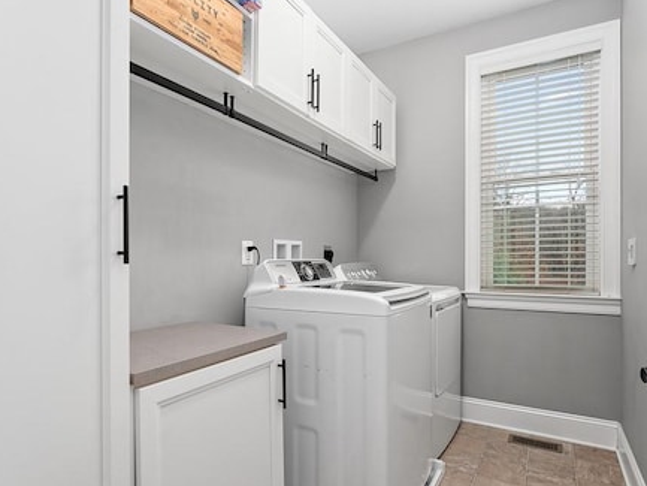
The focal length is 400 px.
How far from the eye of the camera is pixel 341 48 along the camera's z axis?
7.57 feet

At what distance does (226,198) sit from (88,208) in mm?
1142

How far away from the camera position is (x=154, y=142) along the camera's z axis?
1672 mm

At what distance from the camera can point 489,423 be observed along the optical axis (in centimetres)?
270

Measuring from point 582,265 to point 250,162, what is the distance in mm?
2127

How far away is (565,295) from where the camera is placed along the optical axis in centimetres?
253

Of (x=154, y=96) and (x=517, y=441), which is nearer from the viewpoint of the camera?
(x=154, y=96)

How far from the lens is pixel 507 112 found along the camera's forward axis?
2786mm

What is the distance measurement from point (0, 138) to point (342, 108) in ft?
5.99

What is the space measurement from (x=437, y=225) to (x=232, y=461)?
219cm

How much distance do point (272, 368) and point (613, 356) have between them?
217 centimetres

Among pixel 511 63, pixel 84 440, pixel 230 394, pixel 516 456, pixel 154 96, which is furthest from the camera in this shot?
pixel 511 63

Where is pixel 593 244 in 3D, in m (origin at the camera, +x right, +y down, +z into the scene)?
(1.68, 0.01, 2.49)

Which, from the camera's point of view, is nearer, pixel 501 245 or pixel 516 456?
pixel 516 456

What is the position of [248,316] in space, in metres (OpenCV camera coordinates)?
(-0.35, 0.35, 1.89)

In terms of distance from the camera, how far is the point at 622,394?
2326mm

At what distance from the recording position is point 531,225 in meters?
2.68

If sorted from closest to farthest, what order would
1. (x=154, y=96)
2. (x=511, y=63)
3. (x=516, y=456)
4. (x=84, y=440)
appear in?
1. (x=84, y=440)
2. (x=154, y=96)
3. (x=516, y=456)
4. (x=511, y=63)

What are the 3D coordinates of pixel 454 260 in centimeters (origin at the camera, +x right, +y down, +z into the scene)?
(94, 13, 287)

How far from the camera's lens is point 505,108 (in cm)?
279

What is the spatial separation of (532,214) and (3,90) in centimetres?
277

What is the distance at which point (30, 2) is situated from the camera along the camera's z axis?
0.78m

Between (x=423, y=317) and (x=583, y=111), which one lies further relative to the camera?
(x=583, y=111)
